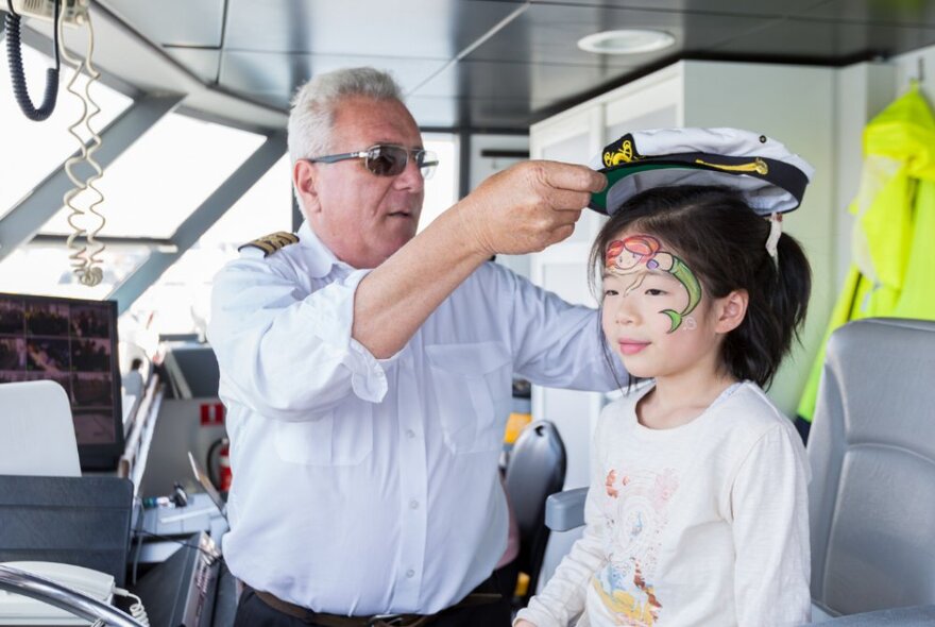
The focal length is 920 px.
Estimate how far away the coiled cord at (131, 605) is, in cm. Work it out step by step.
Edges: (113, 592), (148, 618)
Real size: about 7.4 cm
Size in the image = sqrt((148 - 113)^2 + (618 - 592)^2) = 44 px
Distance = focal length * real size / size in the image = 920 * 7.4 / 44 = 154.7 cm
